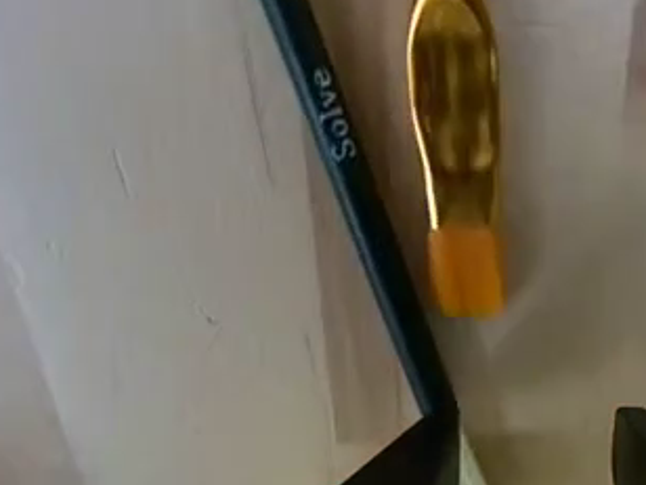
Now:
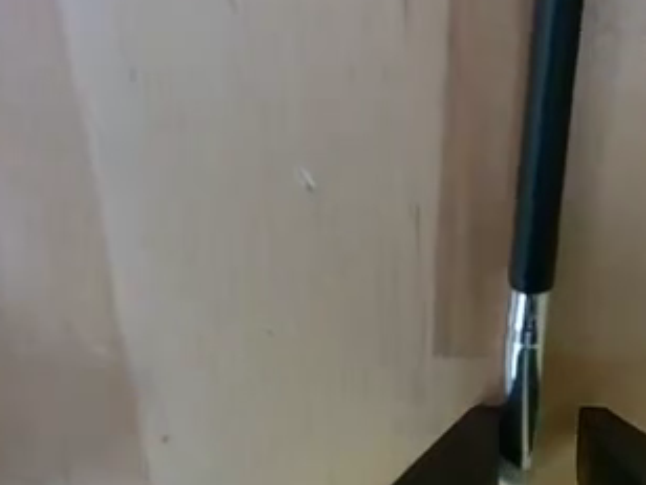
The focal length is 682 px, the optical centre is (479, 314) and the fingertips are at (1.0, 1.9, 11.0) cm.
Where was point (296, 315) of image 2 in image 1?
[215, 419]
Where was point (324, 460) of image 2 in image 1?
out of view
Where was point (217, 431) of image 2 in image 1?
out of view
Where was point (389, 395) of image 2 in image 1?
[307, 470]
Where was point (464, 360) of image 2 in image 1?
[367, 442]
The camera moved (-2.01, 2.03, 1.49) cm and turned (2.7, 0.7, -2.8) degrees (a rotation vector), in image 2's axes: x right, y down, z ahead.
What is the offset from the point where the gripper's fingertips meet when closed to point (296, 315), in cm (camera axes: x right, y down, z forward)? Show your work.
Match in image 1: (215, 419)
Lens distortion: small
Corrected for the turn = (215, 419) rotated by (-2.7, -0.7, 2.8) degrees = (198, 439)
Disparity in y = 439 − 315 = 124 px
Pixels from centre = 439 − 314 = 125 px
Depth = (focal length × move down − pixels from centre × move ahead) / disparity = (682 × 2.03 − 125 × 1.49) / 124 = (1384.46 − 186.25) / 124 = 1198.21 / 124 = 9.7 cm
Right of the camera = (x − centre x) × depth / focal length = (296 − 479) × 9.7 / 682 = -2.6 cm
Down from the camera = (y − centre y) × depth / focal length = (315 − 314) × 9.7 / 682 = 0.0 cm
Offset = (right, down, depth) − fingertips = (-2.6, 0.0, 9.7) − (1.0, 1.9, 11.0) = (-3.6, -1.9, -1.3) cm
Between the fingers? no
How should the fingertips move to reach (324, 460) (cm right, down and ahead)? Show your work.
Match in image 1: out of view, so can't triangulate
Depth by eye ≈ 10.9 cm
Right of the camera = (x − centre x) × depth / focal length = (324 − 479) × 10.9 / 682 = -2.5 cm
Down from the camera = (y − centre y) × depth / focal length = (460 − 314) × 10.9 / 682 = 2.3 cm
Offset = (right, down, depth) − fingertips = (-2.5, 2.3, 10.9) − (1.0, 1.9, 11.0) = (-3.5, 0.4, -0.1) cm
Between the fingers? maybe
